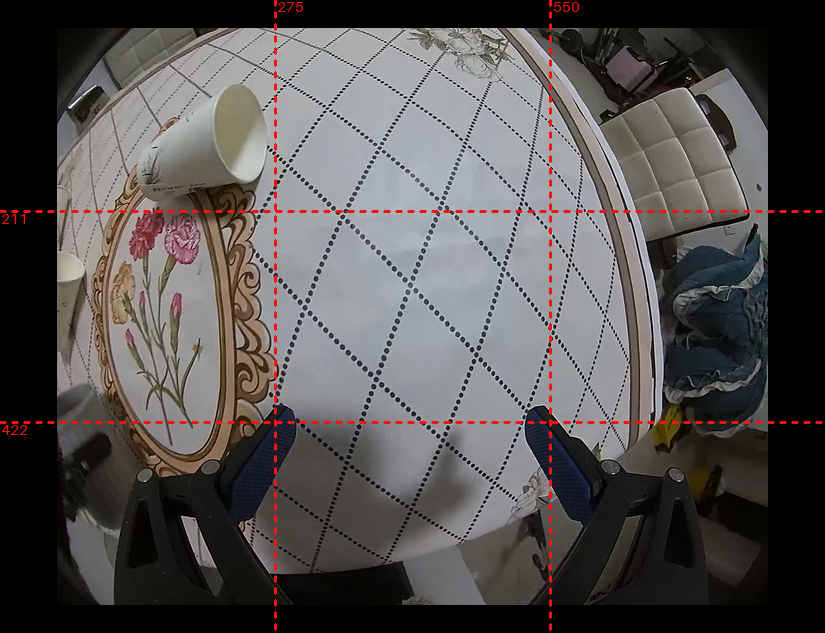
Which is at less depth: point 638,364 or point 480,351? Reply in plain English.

Point 480,351 is nearer the lens.

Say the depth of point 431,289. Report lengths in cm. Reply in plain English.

About 17.0 centimeters from the camera.

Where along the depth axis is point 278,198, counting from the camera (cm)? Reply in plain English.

15.3 centimeters from the camera.

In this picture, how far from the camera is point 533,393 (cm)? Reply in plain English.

About 18.4 centimeters.

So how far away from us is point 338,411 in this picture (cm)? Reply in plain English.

It's 16.2 centimeters away.

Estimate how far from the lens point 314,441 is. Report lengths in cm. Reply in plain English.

16.0 centimeters.

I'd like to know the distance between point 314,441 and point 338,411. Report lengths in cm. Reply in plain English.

It's about 2.8 centimeters.

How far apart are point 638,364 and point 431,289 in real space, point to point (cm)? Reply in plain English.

Somewhere around 23.1 centimeters.

